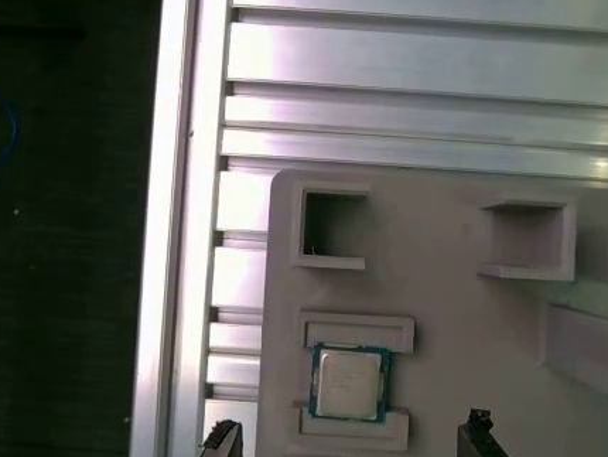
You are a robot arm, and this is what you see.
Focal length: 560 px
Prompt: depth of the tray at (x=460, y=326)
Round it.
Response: In camera coordinates, the tray at (x=460, y=326) has a depth of 29 cm.

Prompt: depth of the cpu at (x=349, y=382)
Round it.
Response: In camera coordinates, the cpu at (x=349, y=382) has a depth of 27 cm.

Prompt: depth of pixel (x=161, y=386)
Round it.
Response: In camera coordinates, pixel (x=161, y=386) has a depth of 30 cm.

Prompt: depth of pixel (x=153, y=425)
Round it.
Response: In camera coordinates, pixel (x=153, y=425) has a depth of 30 cm.

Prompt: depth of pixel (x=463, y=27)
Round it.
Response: In camera coordinates, pixel (x=463, y=27) has a depth of 30 cm.

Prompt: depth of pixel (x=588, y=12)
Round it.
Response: In camera coordinates, pixel (x=588, y=12) has a depth of 29 cm.

